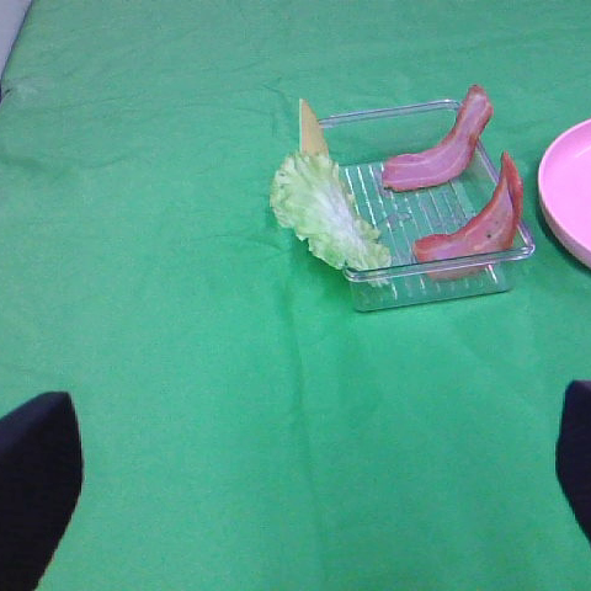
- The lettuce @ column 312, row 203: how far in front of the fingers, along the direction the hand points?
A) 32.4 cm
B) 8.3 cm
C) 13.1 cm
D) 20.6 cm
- A
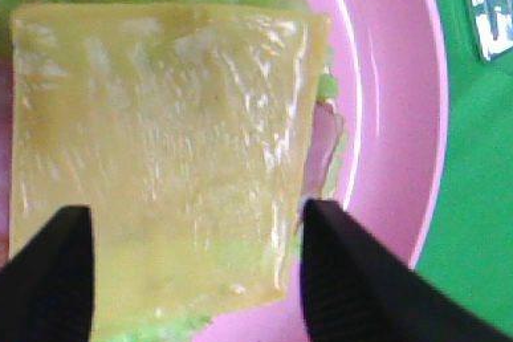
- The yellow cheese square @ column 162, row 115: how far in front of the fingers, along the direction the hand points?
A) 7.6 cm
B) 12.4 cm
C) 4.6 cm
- C
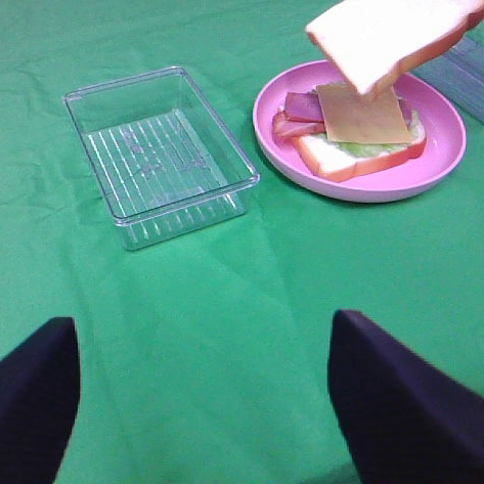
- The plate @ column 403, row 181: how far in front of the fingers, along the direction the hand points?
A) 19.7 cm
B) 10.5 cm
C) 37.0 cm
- C
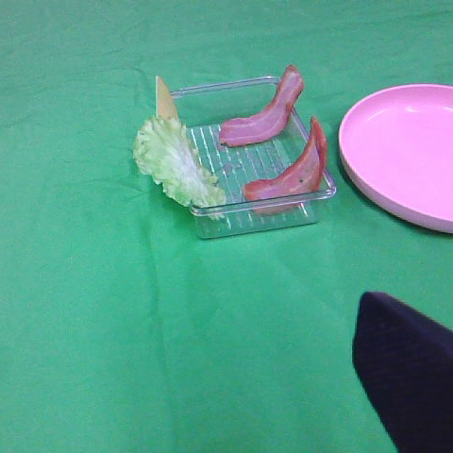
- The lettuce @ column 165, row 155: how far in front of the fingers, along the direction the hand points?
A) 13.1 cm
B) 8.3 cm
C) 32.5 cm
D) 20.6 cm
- C
